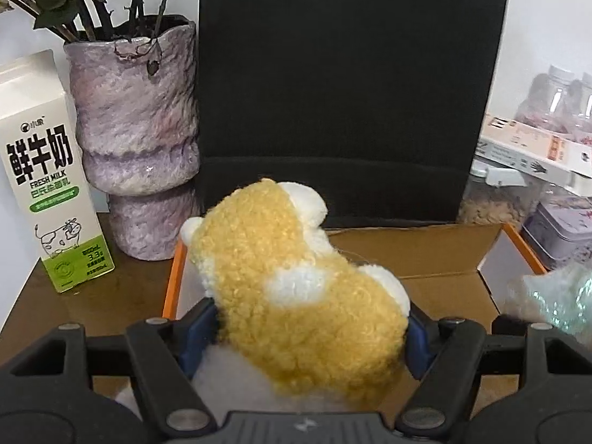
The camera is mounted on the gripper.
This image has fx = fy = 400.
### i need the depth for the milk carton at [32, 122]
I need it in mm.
274 mm.

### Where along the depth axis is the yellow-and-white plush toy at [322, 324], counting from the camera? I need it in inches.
4.3 in or so.

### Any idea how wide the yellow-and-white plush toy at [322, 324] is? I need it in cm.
Looks like 4.5 cm.

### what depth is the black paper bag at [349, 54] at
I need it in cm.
30.8 cm from the camera.

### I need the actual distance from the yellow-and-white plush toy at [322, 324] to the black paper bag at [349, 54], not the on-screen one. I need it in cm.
Estimated: 25.4 cm.

